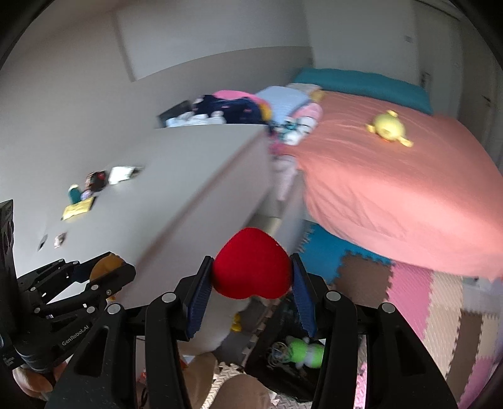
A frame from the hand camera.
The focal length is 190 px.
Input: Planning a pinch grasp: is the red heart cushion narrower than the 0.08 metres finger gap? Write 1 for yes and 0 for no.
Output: 1
